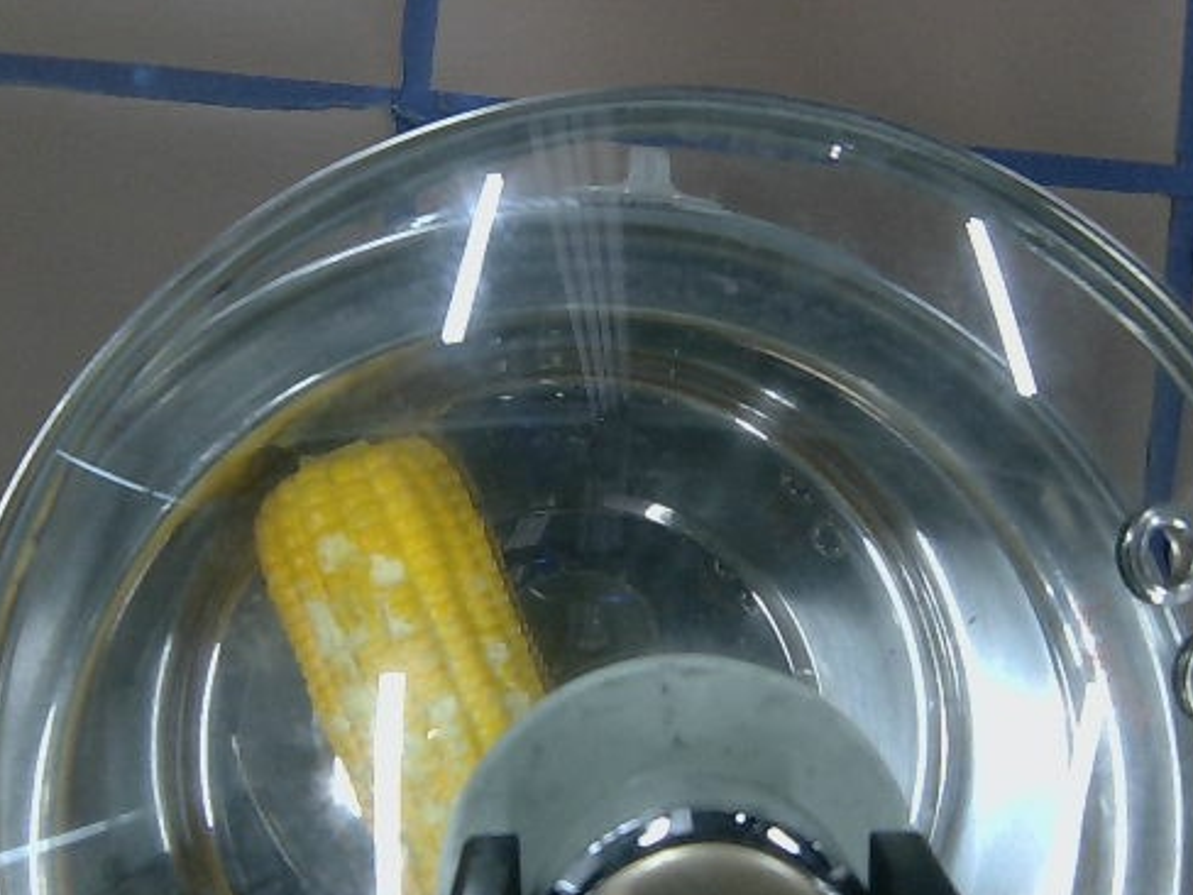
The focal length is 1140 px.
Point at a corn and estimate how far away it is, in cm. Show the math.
Position in the image: (377, 558)
Endpoints: (319, 720), (528, 639)
Apparent size = √((528 - 319)² + (720 - 639)²) = 224 px
Real size ≈ 4.9 cm
Depth = focal length × real size / apparent size = 1140 × 4.9 / 224 = 24.9 cm
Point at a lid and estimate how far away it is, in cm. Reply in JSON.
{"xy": [807, 292], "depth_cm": 22.1}
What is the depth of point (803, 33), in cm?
34.2
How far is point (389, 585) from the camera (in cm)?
23.9
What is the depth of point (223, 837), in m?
0.237
